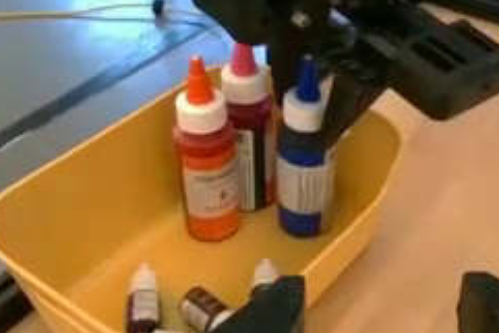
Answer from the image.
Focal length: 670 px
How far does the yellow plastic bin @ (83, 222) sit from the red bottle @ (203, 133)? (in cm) 8.7 centimetres
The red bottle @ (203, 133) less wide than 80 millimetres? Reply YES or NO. YES
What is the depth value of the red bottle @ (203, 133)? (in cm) 37.3 centimetres
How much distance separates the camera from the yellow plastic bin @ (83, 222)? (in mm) 382 millimetres
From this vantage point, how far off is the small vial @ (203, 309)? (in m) 0.362 metres
